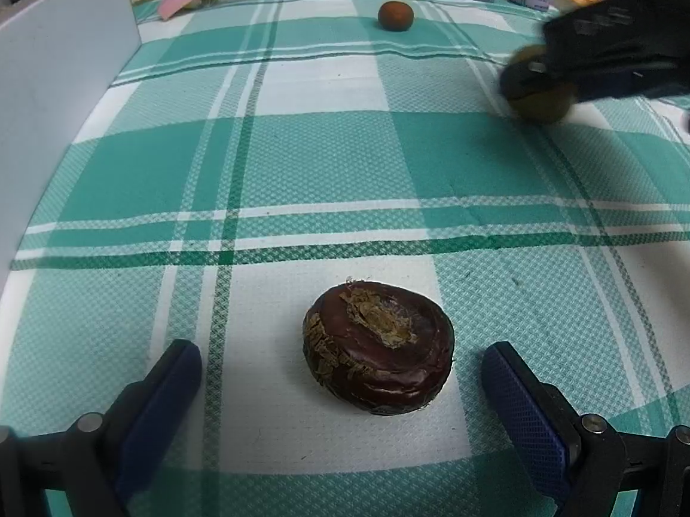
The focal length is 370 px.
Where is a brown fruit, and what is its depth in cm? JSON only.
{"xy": [378, 348], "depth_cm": 9.5}
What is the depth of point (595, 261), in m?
0.14
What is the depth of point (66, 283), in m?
0.13
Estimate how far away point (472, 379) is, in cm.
10.9
